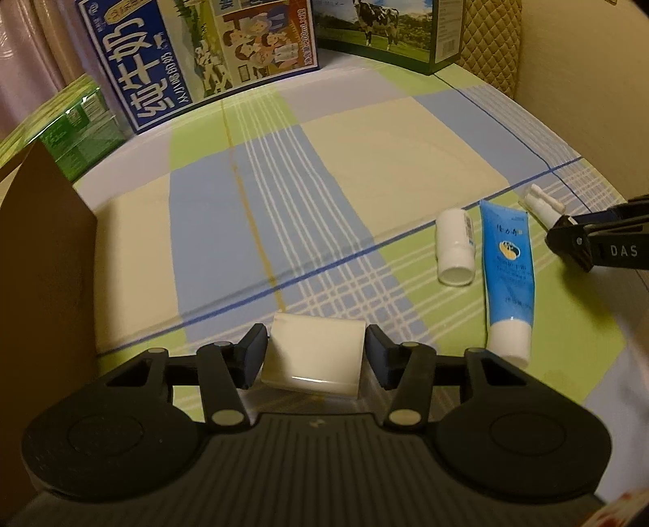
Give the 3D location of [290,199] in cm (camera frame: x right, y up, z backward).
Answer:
(-2.2, 4.7, -24.0)

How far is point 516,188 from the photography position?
0.227m

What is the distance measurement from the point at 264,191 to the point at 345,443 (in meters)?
0.222

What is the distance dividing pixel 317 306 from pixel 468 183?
16.8cm

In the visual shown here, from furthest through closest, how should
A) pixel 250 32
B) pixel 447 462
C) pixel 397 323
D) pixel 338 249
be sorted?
pixel 250 32 → pixel 338 249 → pixel 397 323 → pixel 447 462

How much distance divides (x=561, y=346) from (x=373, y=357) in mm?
144

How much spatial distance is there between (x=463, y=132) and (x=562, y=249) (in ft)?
0.546

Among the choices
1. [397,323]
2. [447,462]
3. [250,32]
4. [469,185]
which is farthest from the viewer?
[250,32]

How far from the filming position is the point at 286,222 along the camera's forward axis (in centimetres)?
22.8

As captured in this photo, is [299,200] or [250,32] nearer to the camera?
[299,200]

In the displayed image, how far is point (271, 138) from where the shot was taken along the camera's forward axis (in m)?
0.290

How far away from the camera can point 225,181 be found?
0.261 metres

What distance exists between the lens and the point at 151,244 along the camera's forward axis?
23.0 centimetres

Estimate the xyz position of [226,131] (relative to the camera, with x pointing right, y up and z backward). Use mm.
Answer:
(-102, 141, -308)

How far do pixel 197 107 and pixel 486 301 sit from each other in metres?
0.402

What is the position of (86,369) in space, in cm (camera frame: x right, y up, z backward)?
(-16.4, -7.9, -15.7)

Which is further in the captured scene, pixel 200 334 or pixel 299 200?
pixel 299 200

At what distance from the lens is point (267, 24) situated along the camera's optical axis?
0.973 ft

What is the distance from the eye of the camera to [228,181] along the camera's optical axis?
10.26 inches

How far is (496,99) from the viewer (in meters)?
0.314

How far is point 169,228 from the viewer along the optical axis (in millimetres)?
238

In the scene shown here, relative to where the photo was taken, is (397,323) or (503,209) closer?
(397,323)

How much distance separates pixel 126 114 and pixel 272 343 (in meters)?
0.368
